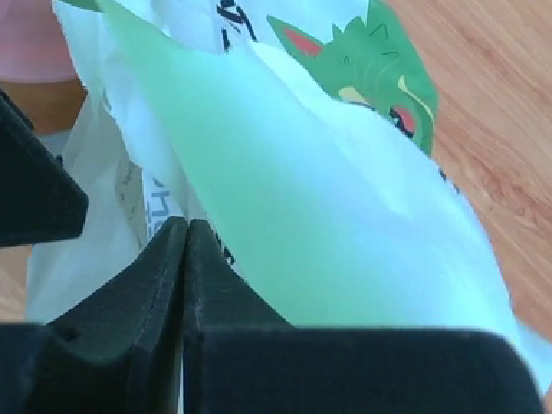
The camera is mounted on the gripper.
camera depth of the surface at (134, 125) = 0.165 metres.
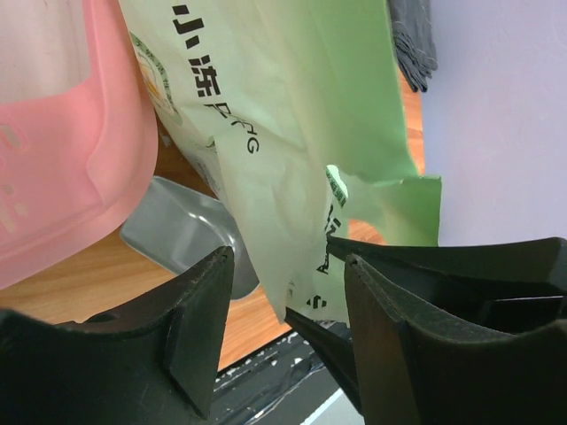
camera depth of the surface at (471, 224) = 0.764 metres.
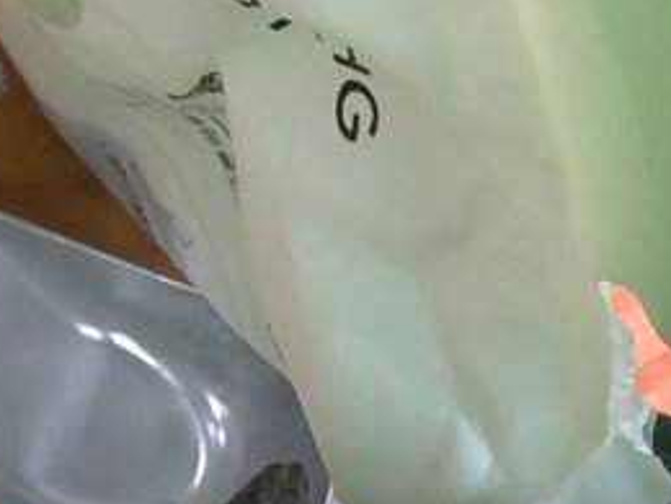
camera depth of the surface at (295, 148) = 0.126 metres.
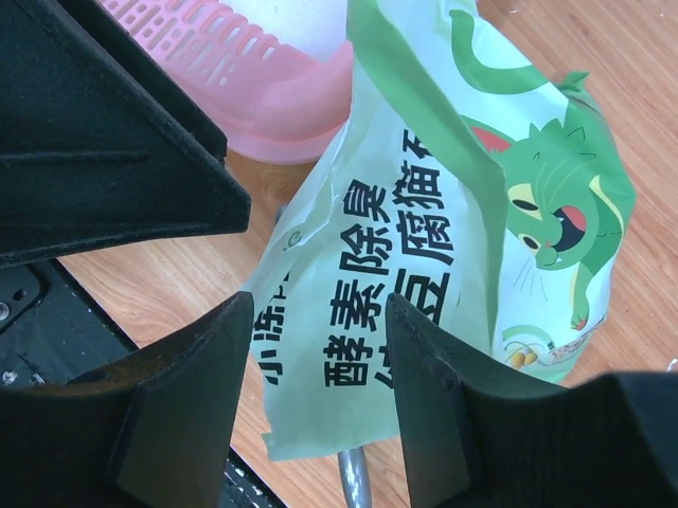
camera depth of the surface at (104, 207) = 0.106 metres.
